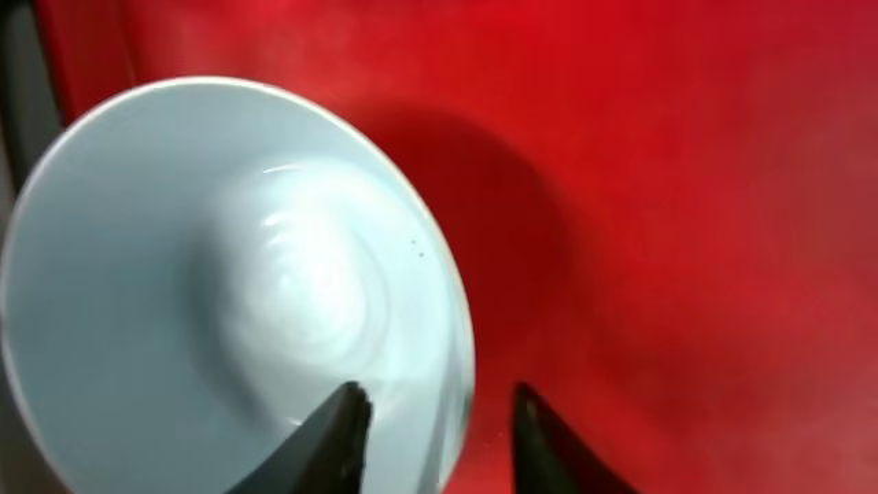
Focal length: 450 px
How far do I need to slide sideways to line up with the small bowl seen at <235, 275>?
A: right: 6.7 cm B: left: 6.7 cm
B
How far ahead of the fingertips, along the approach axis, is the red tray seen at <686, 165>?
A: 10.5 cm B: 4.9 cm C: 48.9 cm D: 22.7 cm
B
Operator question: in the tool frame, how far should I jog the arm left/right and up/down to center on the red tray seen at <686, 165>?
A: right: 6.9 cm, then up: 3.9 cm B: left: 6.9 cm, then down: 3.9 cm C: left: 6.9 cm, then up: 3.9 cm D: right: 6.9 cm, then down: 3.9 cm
A
